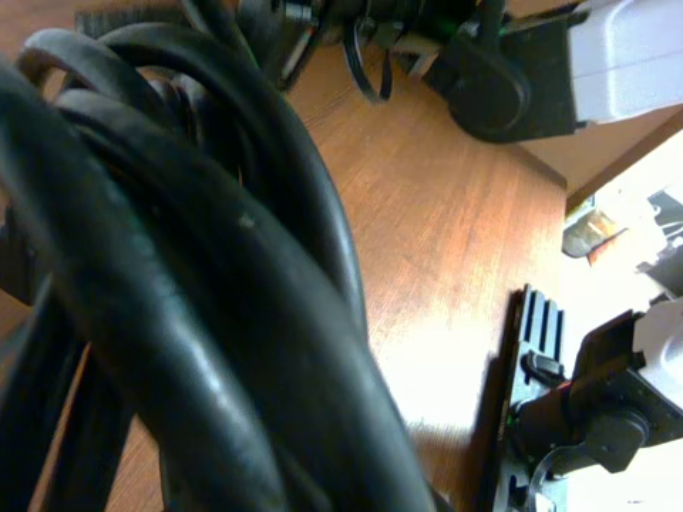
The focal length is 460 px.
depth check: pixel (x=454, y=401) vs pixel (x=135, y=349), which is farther Pixel (x=454, y=401) lies farther out.
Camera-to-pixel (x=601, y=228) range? 223.7 cm from the camera.
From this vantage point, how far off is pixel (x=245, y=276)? About 6.9 cm.
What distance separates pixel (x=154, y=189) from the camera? I'd say 7.4 cm.
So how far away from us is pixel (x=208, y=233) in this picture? It's roughly 7.1 cm from the lens.
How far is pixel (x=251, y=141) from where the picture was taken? Maybe 8.9 cm.
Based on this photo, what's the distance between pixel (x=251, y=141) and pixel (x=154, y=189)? roughly 2.3 cm
